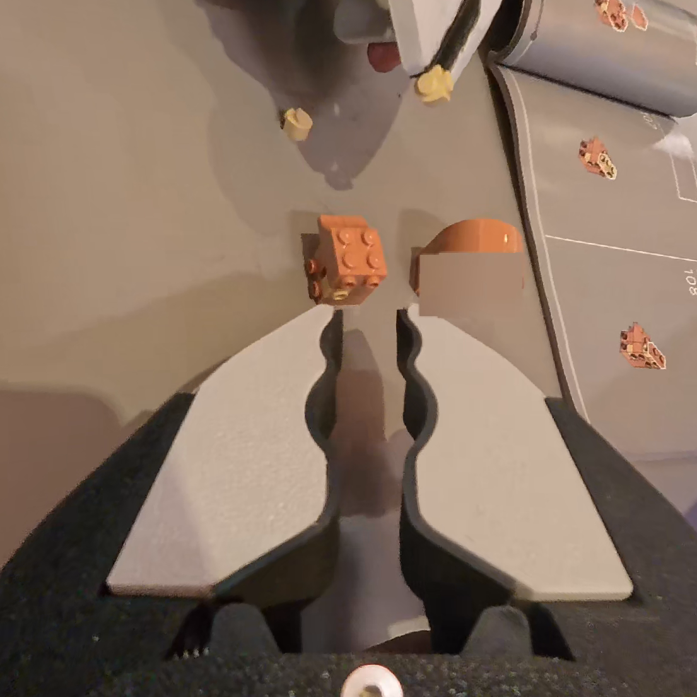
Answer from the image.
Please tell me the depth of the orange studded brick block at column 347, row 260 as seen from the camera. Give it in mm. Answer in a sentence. That's 150 mm.
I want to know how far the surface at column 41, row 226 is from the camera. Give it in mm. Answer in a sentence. I'd say 146 mm.
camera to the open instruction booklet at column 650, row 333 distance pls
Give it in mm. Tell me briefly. 219 mm.
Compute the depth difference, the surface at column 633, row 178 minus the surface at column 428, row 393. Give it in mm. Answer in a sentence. It's 152 mm farther away.
